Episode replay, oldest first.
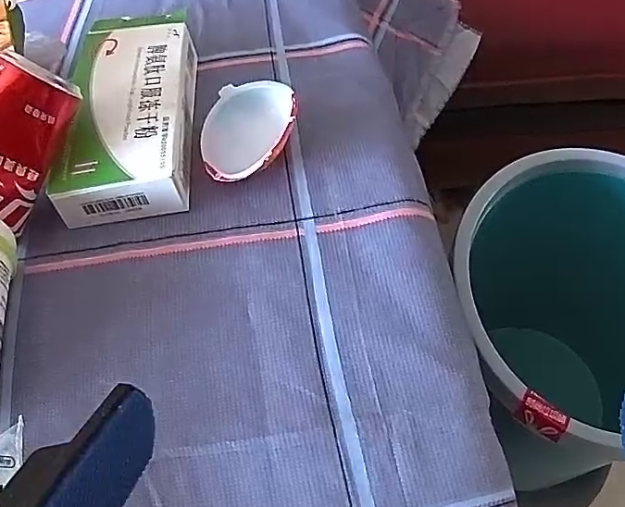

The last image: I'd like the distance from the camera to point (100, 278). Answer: 0.283m
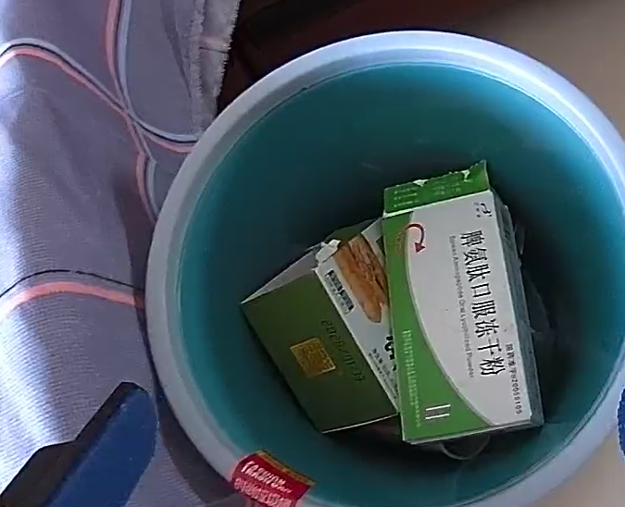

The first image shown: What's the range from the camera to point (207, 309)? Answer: 0.273m
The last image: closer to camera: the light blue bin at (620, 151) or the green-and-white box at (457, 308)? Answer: the light blue bin
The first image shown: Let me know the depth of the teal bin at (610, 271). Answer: 0.455m
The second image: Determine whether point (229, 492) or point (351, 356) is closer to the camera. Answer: point (229, 492)
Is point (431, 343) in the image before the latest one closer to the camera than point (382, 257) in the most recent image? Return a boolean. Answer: true
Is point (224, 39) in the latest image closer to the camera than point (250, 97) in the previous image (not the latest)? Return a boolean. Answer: false
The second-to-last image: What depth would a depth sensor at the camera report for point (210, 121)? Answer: 0.320m
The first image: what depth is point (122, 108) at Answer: 0.306m
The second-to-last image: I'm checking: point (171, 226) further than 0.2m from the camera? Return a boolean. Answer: true
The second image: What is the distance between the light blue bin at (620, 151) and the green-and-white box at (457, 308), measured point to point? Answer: 0.131m
